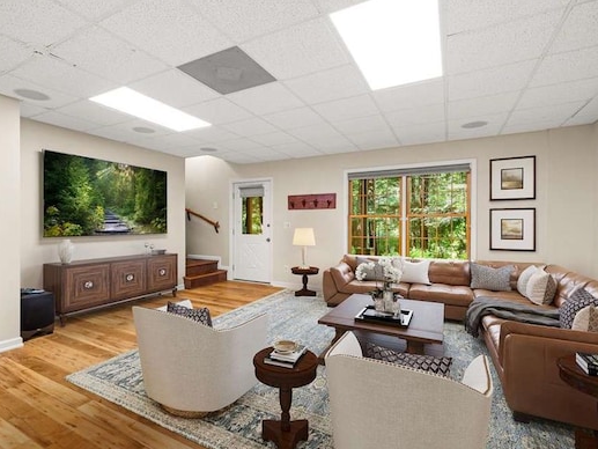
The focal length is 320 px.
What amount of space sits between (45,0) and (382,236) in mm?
5333

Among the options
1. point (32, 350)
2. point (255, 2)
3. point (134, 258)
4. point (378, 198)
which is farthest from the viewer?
point (378, 198)

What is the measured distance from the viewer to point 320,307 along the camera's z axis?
16.6ft

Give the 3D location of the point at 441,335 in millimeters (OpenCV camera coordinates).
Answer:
(1138, 896, 2690)

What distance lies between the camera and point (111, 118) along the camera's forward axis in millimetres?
3870

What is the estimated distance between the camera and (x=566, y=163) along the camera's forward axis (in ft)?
15.7

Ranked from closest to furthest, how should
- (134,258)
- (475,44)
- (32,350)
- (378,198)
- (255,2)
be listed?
(255,2)
(475,44)
(32,350)
(134,258)
(378,198)

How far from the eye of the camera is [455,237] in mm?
5541

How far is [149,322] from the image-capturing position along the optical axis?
6.63ft

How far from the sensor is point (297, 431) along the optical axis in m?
1.83

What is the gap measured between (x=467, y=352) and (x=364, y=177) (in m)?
3.46

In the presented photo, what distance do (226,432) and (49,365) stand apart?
79.6 inches

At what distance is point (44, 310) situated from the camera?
3.46 m

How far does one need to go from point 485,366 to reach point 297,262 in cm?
507

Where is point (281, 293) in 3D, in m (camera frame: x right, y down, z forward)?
(-0.34, 1.29, 6.01)

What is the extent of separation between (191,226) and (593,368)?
24.0ft

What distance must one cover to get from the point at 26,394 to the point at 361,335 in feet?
9.95

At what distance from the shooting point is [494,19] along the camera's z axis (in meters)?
2.17

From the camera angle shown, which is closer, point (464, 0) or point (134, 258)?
point (464, 0)

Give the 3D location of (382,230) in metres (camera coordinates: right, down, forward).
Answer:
(1.48, 0.12, 5.98)

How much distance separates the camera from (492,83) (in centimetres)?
317

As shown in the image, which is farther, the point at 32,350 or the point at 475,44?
the point at 32,350

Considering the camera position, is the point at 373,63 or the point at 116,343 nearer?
the point at 373,63
